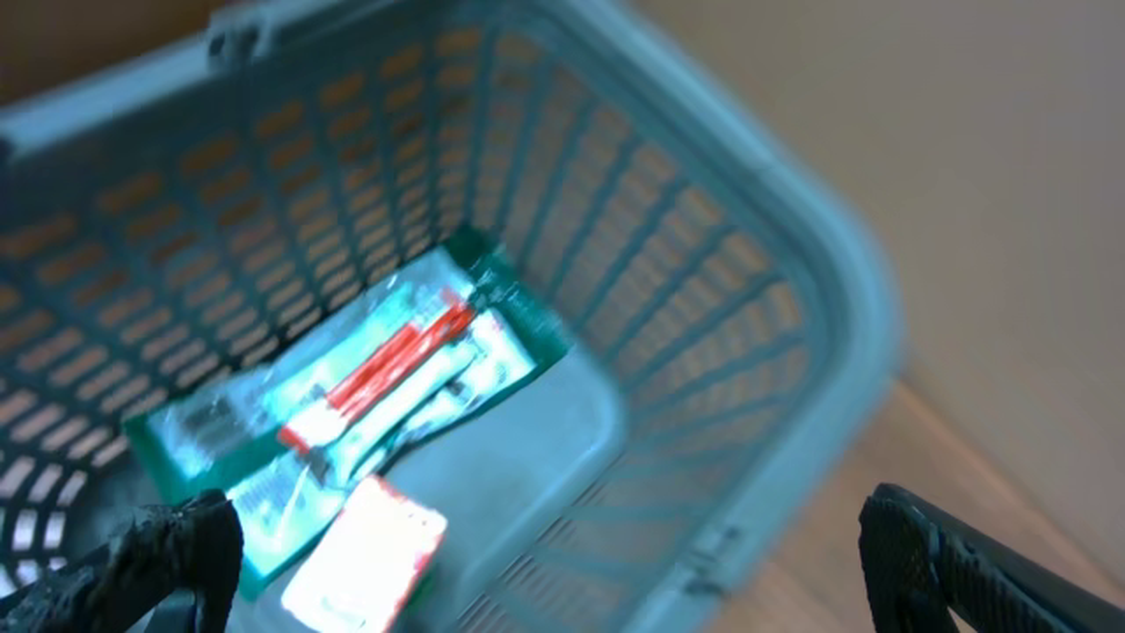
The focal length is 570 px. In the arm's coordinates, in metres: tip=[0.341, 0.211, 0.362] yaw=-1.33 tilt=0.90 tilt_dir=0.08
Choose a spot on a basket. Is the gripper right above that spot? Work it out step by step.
Basket: at (248, 169)
Where the gripper would land: (463, 560)
Offset right in the image ≈ -0.129 m
Offset up in the image ≈ 0.173 m
Image right, in the arm's axes = (cos(yaw), sin(yaw)) = (cos(-1.33), sin(-1.33)) = (0.238, -0.971)
Image up, in the arm's axes = (-sin(yaw), cos(yaw)) = (0.971, 0.238)
Move = offset right × image right + offset up × image up = -0.129 × (0.238, -0.971) + 0.173 × (0.971, 0.238) = (0.137, 0.166) m
Goal = tip + move = (0.341, 0.211) + (0.137, 0.166) = (0.478, 0.377) m
Distance to move = √(0.137² + 0.166²) = 0.215 m
Lined up (within 0.02 m)? 0.215 ≥ 0.02, so no
